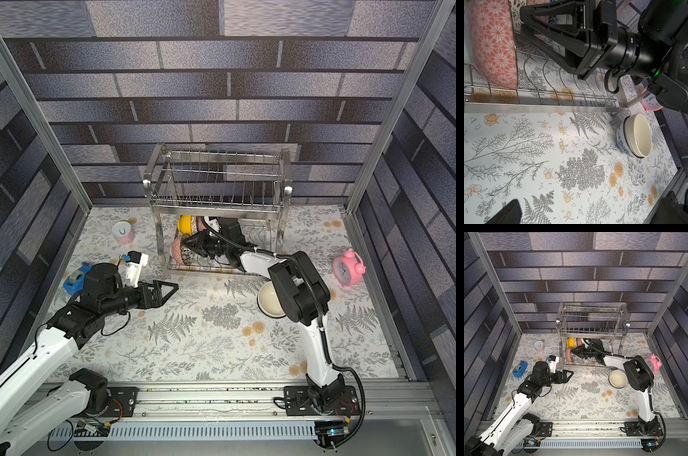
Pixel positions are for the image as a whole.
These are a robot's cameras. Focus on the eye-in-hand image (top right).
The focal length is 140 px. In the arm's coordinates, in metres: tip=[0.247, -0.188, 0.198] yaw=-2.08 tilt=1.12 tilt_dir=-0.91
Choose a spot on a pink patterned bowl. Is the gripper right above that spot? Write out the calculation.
Pink patterned bowl: at (494, 43)
Spot straight below the gripper: (514, 206)
Error right in the picture ≈ -0.089 m
Error up in the picture ≈ 0.147 m
Picture right, in the arm's axes = (cos(yaw), sin(yaw)) = (cos(-2.08), sin(-2.08)) = (-0.487, -0.873)
Picture up, in the arm's axes = (-sin(yaw), cos(yaw)) = (0.873, -0.487)
Move = error right × picture right + error up × picture up = -0.089 × (-0.487, -0.873) + 0.147 × (0.873, -0.487) = (0.172, 0.006) m
Target = tip + move = (0.247, -0.188) + (0.172, 0.006) = (0.419, -0.182) m
Distance to move = √(0.172² + 0.006²) = 0.172 m
Lined up (within 0.02 m)? 0.172 ≥ 0.02, so no
